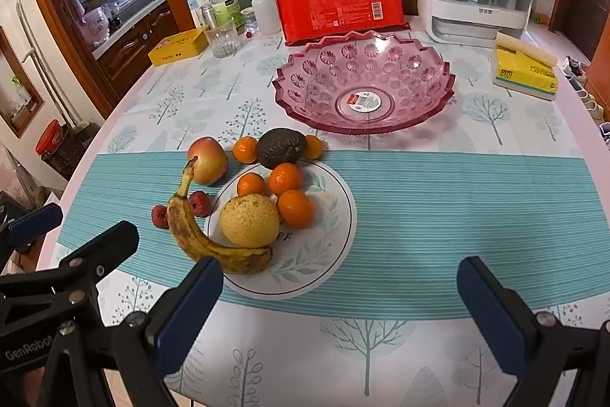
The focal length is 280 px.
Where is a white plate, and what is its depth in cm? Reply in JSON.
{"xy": [306, 255], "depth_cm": 32.1}
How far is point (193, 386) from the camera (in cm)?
22.6
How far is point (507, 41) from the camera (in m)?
0.43
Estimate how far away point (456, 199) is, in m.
0.34
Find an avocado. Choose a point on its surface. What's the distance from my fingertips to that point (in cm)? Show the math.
Where the fingertips would meet: at (342, 253), depth ≈ 12.9 cm
Avocado: at (281, 146), depth ≈ 34.8 cm
Ahead = object depth − fingertip depth = 34.8 − 12.9 = 21.9 cm
Right of the fingertips ≈ -7.5 cm
Down from the fingertips ≈ -7.3 cm
Total distance = √(ahead² + right² + down²) = √(21.9² + (-7.5)² + (-7.3)²) = 24.3 cm
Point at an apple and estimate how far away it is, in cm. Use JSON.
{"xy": [211, 164], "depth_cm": 35.8}
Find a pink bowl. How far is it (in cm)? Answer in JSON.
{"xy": [371, 83], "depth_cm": 49.0}
